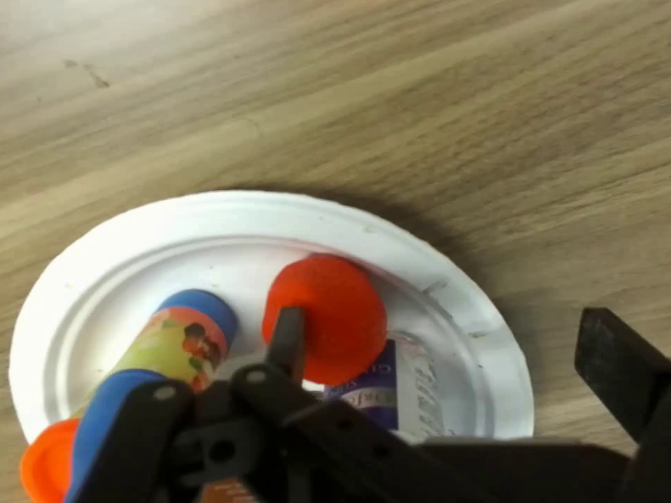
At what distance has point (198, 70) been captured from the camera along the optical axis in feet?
0.576

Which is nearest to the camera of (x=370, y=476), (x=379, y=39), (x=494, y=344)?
(x=370, y=476)

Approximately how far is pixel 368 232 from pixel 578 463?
0.331 ft

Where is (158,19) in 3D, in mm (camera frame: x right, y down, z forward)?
(-58, -76, 170)

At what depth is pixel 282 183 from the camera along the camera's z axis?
19.1cm

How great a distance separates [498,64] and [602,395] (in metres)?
0.108

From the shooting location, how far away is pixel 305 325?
16.2 centimetres

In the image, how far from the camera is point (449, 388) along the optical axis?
0.218 metres

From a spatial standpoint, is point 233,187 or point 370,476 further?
point 233,187

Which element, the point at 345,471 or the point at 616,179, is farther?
the point at 616,179

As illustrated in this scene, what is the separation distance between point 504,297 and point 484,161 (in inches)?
2.29

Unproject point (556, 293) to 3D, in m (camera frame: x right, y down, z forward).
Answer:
(0.088, 0.017, 0.202)

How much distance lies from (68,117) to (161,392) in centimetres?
12.6

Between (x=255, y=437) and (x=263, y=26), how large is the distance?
0.417 ft

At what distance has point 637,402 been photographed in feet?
0.414

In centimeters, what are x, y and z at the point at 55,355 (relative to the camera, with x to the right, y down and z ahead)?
(-11.4, 4.2, 21.2)

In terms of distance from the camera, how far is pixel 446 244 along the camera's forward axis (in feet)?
0.646

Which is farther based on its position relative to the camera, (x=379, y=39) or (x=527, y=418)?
(x=527, y=418)

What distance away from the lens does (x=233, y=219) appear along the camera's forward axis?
0.176 metres

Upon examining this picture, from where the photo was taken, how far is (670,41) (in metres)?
0.161

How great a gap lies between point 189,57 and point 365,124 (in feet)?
0.208

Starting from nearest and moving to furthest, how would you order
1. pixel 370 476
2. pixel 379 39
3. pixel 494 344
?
pixel 370 476 < pixel 379 39 < pixel 494 344

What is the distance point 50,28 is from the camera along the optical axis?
0.173 m
